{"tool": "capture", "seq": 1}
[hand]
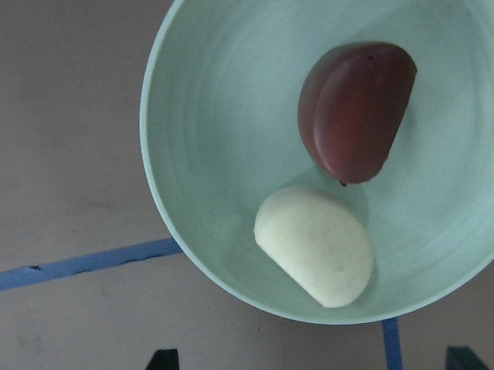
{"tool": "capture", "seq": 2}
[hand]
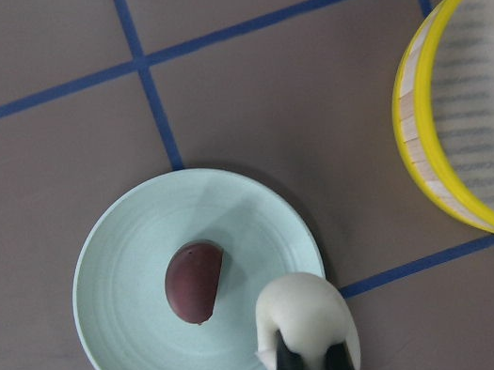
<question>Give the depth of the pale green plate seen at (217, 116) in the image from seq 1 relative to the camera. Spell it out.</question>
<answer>Twenty-one centimetres</answer>
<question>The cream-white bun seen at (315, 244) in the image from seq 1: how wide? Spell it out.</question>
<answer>Four centimetres</answer>
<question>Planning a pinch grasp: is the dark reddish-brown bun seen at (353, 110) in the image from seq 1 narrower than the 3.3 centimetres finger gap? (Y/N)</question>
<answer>N</answer>
